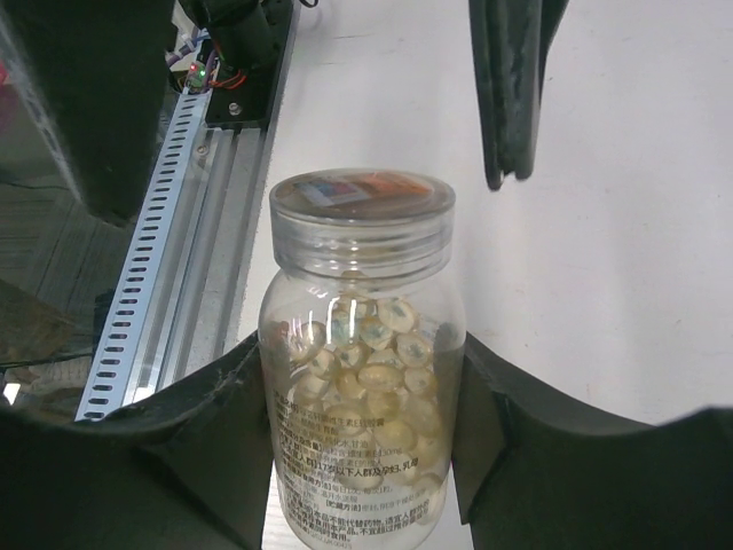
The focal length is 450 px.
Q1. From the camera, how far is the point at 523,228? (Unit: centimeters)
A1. 36.9

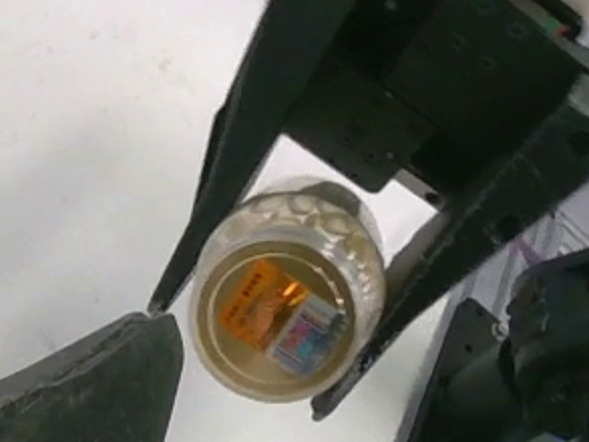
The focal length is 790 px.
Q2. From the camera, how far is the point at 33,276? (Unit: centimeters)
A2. 40.8

